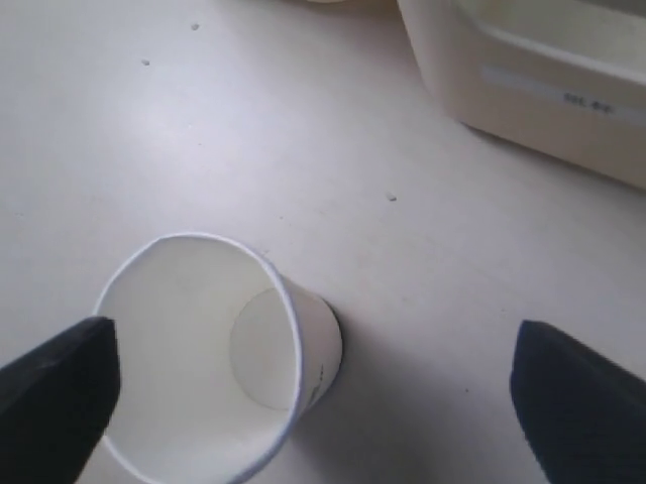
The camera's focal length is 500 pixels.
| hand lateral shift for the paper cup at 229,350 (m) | 0.04 to the left |
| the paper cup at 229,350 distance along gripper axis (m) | 0.10 |
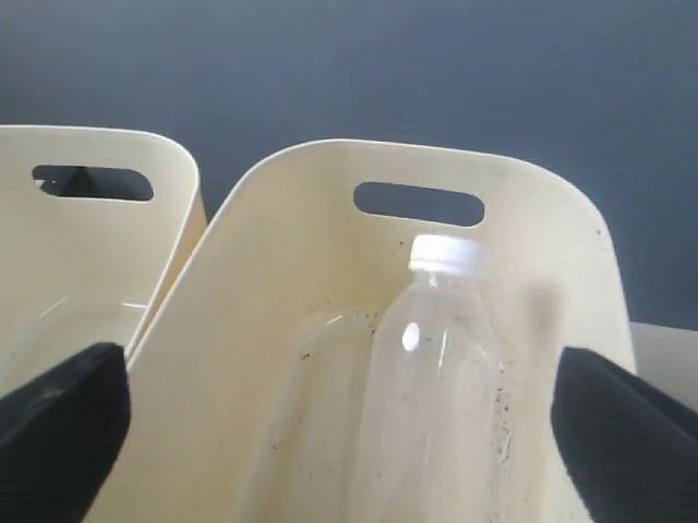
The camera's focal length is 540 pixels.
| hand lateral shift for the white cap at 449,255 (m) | 0.06 to the right |
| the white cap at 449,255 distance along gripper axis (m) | 0.18 |
